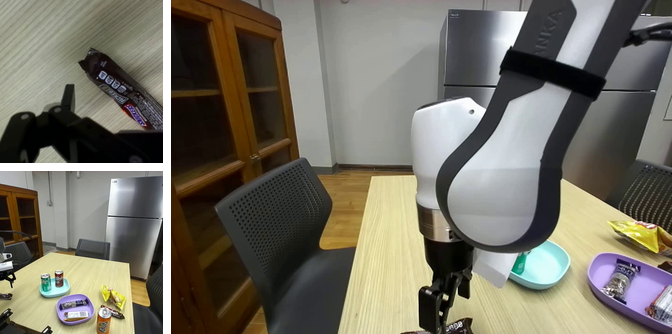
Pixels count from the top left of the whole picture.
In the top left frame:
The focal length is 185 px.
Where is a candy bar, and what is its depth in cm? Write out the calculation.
Pixel: (128, 92)
Opposite edges: (119, 106), (139, 84)
Size in pixels = √((139 − 119)² + (106 − 84)²) = 30 px
Real size ≈ 3.4 cm
Distance = focal length × real size ÷ size in pixels = 185 × 3.4 ÷ 30 = 21.0 cm
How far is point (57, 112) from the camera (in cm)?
11.1
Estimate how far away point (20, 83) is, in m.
0.222
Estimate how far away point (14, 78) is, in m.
0.221
